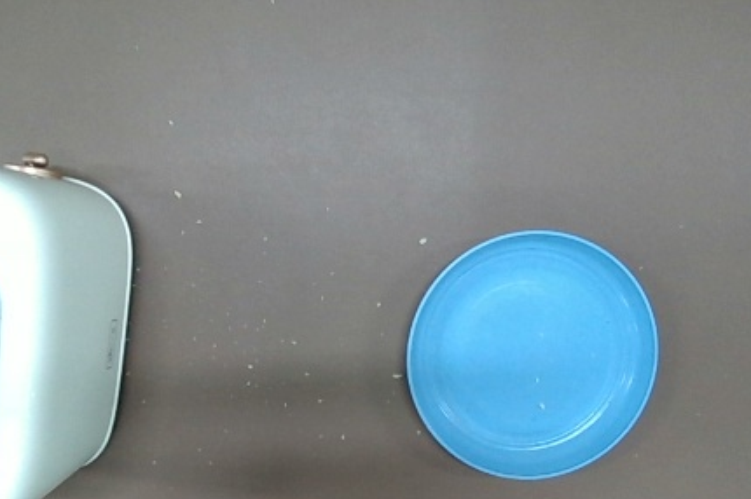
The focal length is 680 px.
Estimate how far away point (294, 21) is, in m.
0.515
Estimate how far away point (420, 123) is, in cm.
52.8
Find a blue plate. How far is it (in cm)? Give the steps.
Location: (533, 342)
Edges: (442, 445), (622, 265)
Apparent span = √((622 - 442)² + (445 - 265)²) = 255 px
True span ≈ 19.9 cm
Depth = focal length · true span / apparent span = 680 · 19.9 / 255 = 53.1 cm
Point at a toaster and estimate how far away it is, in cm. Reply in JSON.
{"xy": [13, 253], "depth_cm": 37.9}
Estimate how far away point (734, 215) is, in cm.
54.2
